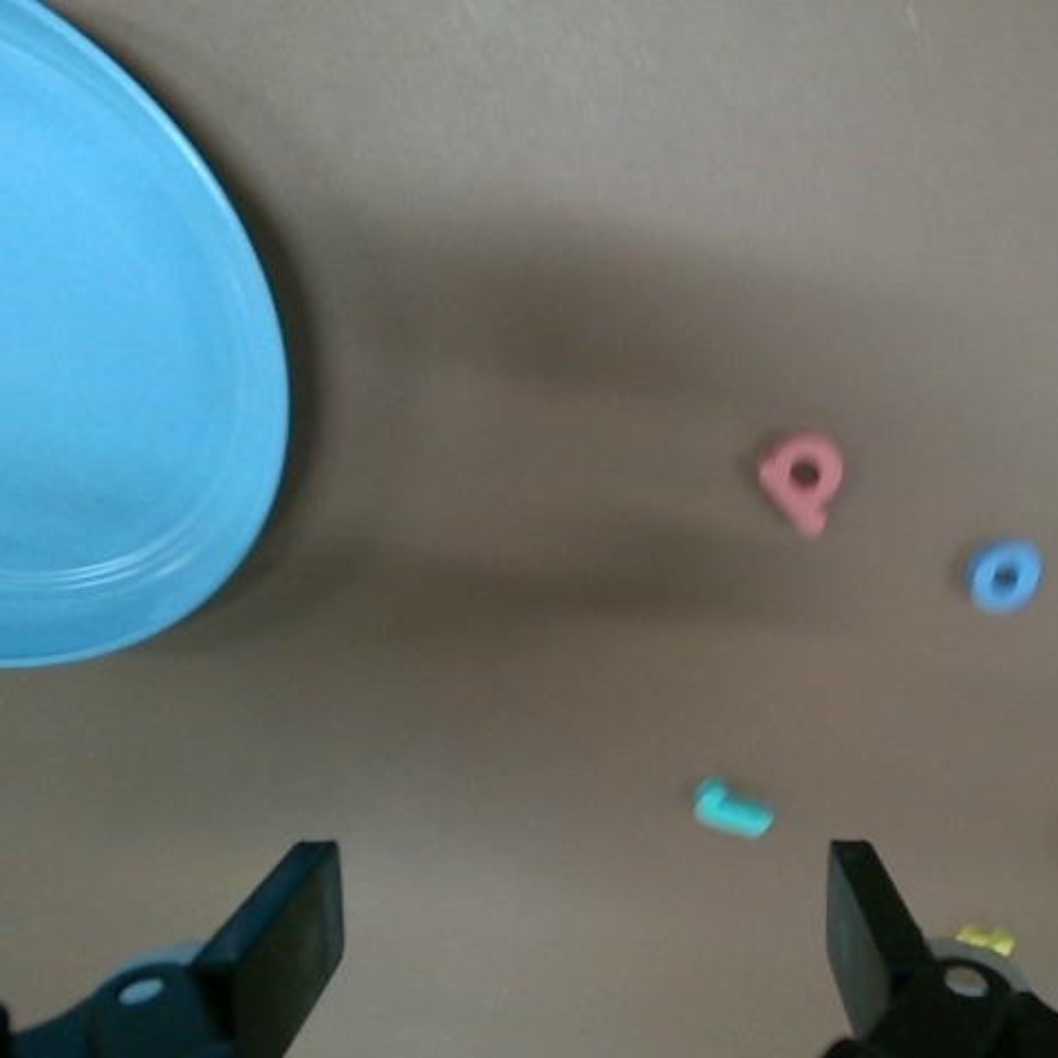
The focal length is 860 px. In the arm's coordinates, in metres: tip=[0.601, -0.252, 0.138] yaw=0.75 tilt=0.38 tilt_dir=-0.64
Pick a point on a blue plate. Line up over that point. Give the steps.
Blue plate: at (111, 402)
Where the gripper would land: (576, 533)
Error right in the image ≈ -0.136 m
Error up in the image ≈ 0.056 m
Image right, in the arm's axes = (cos(yaw), sin(yaw)) = (cos(0.75), sin(0.75)) = (0.732, 0.682)
Image up, in the arm's axes = (-sin(yaw), cos(yaw)) = (-0.682, 0.732)
Move = error right · image right + error up · image up = -0.136 · (0.732, 0.682) + 0.056 · (-0.682, 0.732) = (-0.138, -0.052) m
Goal = tip + move = (0.601, -0.252) + (-0.138, -0.052) = (0.463, -0.304) m
Distance to move = √((-0.138)² + (-0.052)²) = 0.147 m
Lined up to begin with (within 0.02 m)? 0.147 ≥ 0.02, so no
